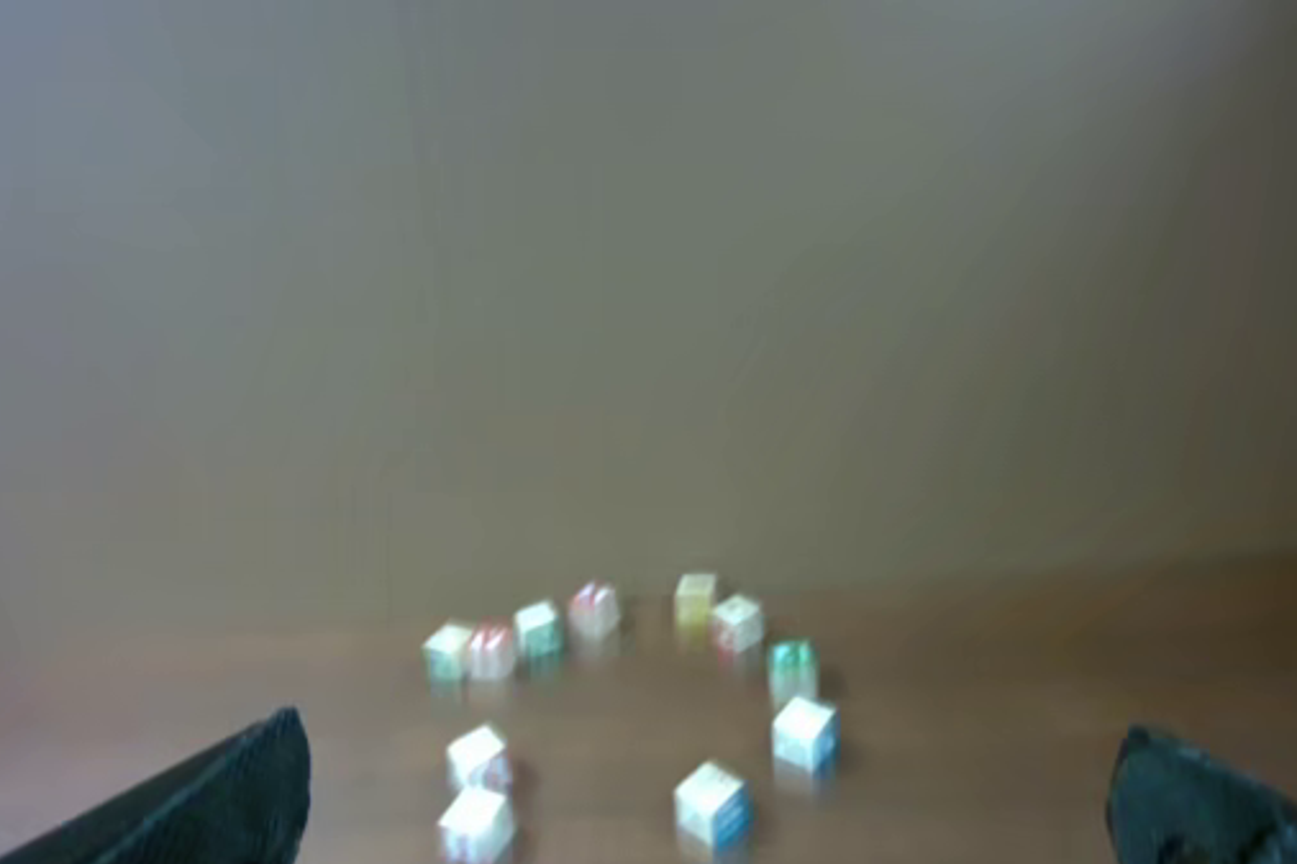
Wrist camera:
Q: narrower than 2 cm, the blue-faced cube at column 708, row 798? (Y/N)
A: N
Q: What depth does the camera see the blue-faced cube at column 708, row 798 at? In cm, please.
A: 47.6 cm, roughly.
